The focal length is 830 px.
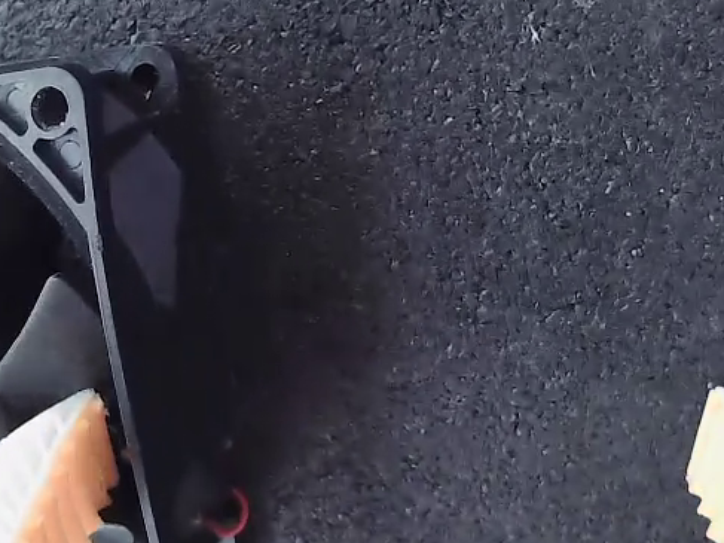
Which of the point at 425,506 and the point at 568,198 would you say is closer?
the point at 568,198

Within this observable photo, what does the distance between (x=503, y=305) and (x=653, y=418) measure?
3.1 cm

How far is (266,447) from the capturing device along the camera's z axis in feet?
0.425

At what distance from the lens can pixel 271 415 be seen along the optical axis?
0.127m

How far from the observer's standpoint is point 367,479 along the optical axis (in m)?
0.129

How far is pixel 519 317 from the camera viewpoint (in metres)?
0.116

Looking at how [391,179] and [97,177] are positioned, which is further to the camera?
[391,179]

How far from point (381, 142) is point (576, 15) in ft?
0.104

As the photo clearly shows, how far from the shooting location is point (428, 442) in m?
0.125

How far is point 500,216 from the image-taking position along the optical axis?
0.111 m

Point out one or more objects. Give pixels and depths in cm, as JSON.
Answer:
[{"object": "bare mat", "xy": [531, 210], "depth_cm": 11.0}]

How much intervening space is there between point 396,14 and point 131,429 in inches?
2.47

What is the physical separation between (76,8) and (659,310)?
9.7 centimetres

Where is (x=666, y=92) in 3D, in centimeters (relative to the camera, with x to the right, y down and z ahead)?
(4.1, -2.4, 10.2)

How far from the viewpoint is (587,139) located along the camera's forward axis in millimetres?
106

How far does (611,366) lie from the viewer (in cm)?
11.6

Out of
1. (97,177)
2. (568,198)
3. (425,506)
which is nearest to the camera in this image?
(97,177)

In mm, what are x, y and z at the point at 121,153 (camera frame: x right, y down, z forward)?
(-28, -14, 91)
